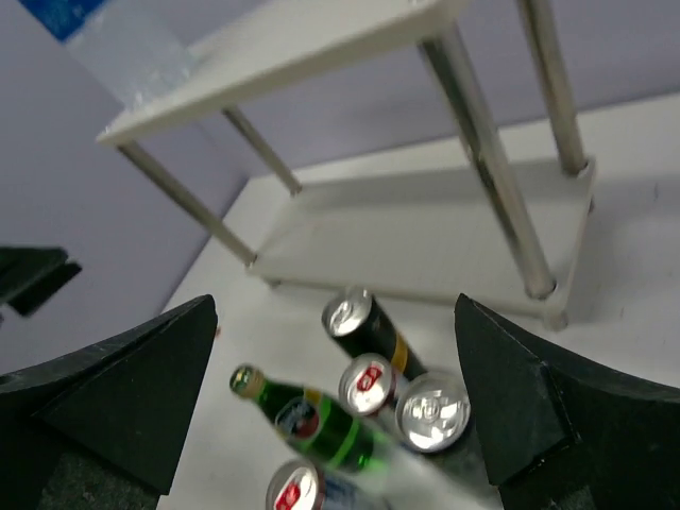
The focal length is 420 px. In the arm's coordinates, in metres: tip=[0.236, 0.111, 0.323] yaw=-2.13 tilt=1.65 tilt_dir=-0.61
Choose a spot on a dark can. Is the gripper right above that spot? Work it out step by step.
Dark can: pixel (355, 321)
Spot straight below the gripper: (549, 509)
Gap right in the image ≈ -0.093 m
Gap up in the image ≈ 0.132 m
Image right, in the arm's axes = (cos(yaw), sin(yaw)) = (cos(-2.13), sin(-2.13)) = (-0.531, -0.848)
Image up, in the arm's axes = (-sin(yaw), cos(yaw)) = (0.848, -0.531)
Move = gap right · image right + gap up · image up = -0.093 · (-0.531, -0.848) + 0.132 · (0.848, -0.531) = (0.161, 0.009) m
Target = tip + move = (0.236, 0.111) + (0.161, 0.009) = (0.397, 0.120) m
Distance to move = √(0.161² + 0.009²) = 0.161 m
Lined up (within 0.02 m)? 0.161 ≥ 0.02, so no
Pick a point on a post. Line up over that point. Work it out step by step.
Post: pixel (444, 53)
Spot straight below the gripper: (549, 509)
Gap right in the image ≈ 0.066 m, after correcting for the viewing angle (in raw pixels, the point is left of the landing spot)
Gap up in the image ≈ 0.150 m
Image right, in the arm's axes = (cos(yaw), sin(yaw)) = (cos(-2.13), sin(-2.13)) = (-0.531, -0.848)
Image up, in the arm's axes = (-sin(yaw), cos(yaw)) = (0.848, -0.531)
Move = gap right · image right + gap up · image up = 0.066 · (-0.531, -0.848) + 0.150 · (0.848, -0.531) = (0.092, -0.136) m
Target = tip + move = (0.236, 0.111) + (0.092, -0.136) = (0.328, -0.025) m
Distance to move = √(0.092² + (-0.136)²) = 0.164 m
Lined up before the move (within 0.02 m)? 0.164 ≥ 0.02, so no
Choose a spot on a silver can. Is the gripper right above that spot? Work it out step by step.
Silver can: pixel (301, 486)
Spot straight below the gripper: (549, 509)
Gap right in the image ≈ -0.153 m
Gap up in the image ≈ 0.008 m
Image right, in the arm's axes = (cos(yaw), sin(yaw)) = (cos(-2.13), sin(-2.13)) = (-0.531, -0.848)
Image up, in the arm's axes = (-sin(yaw), cos(yaw)) = (0.848, -0.531)
Move = gap right · image right + gap up · image up = -0.153 · (-0.531, -0.848) + 0.008 · (0.848, -0.531) = (0.088, 0.125) m
Target = tip + move = (0.236, 0.111) + (0.088, 0.125) = (0.324, 0.236) m
Distance to move = √(0.088² + 0.125²) = 0.153 m
Lined up (within 0.02 m)? 0.153 ≥ 0.02, so no
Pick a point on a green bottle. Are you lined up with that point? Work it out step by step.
Green bottle: pixel (310, 420)
Spot straight below the gripper: (549, 509)
Gap right in the image ≈ -0.164 m
Gap up in the image ≈ 0.070 m
Image right, in the arm's axes = (cos(yaw), sin(yaw)) = (cos(-2.13), sin(-2.13)) = (-0.531, -0.848)
Image up, in the arm's axes = (-sin(yaw), cos(yaw)) = (0.848, -0.531)
Move = gap right · image right + gap up · image up = -0.164 · (-0.531, -0.848) + 0.070 · (0.848, -0.531) = (0.146, 0.102) m
Target = tip + move = (0.236, 0.111) + (0.146, 0.102) = (0.382, 0.213) m
Distance to move = √(0.146² + 0.102²) = 0.178 m
Lined up (within 0.02 m)? 0.178 ≥ 0.02, so no
